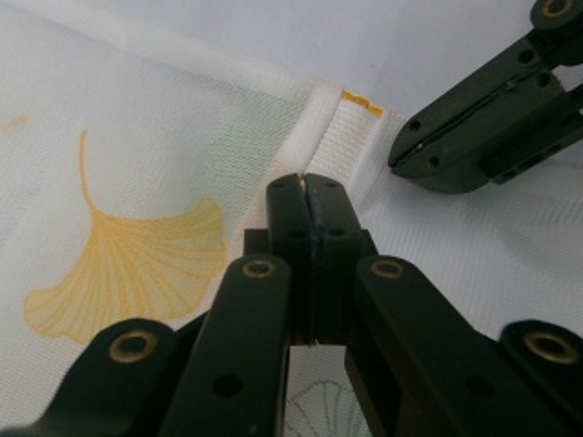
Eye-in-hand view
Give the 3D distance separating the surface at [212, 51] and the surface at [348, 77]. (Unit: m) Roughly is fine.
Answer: The surface at [348, 77] lies at a distance from the surface at [212, 51] of about 0.04 m.
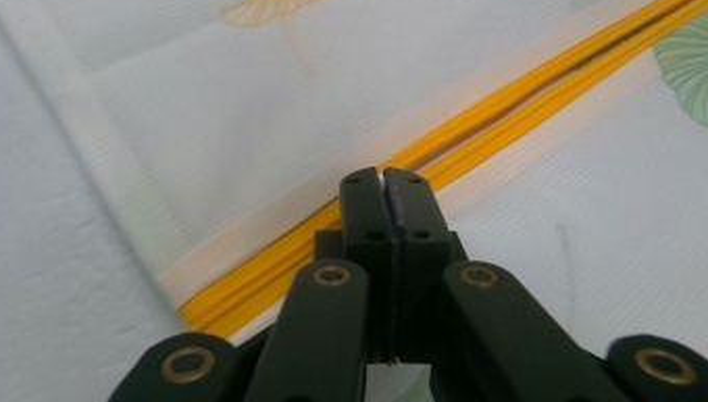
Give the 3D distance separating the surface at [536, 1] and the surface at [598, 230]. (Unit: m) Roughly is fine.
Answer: The surface at [598, 230] lies at a distance from the surface at [536, 1] of about 0.07 m.
